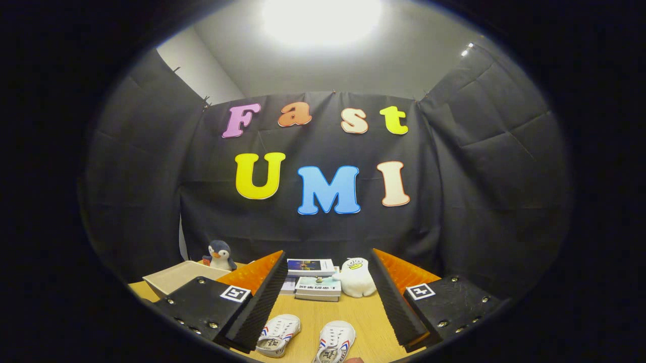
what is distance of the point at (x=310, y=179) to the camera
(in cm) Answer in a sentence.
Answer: The range from the camera to the point at (x=310, y=179) is 99 cm.
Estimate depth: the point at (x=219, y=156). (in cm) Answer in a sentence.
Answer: Looking through the camera, the point at (x=219, y=156) is about 98 cm away.
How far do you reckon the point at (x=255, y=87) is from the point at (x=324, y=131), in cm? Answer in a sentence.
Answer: The segment joining the point at (x=255, y=87) and the point at (x=324, y=131) has a length of 204 cm.
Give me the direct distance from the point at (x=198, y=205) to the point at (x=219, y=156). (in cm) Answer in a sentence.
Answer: A straight line from the point at (x=198, y=205) to the point at (x=219, y=156) would be 44 cm long.
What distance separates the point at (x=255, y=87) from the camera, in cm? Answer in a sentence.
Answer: The point at (x=255, y=87) sits 198 cm from the camera.
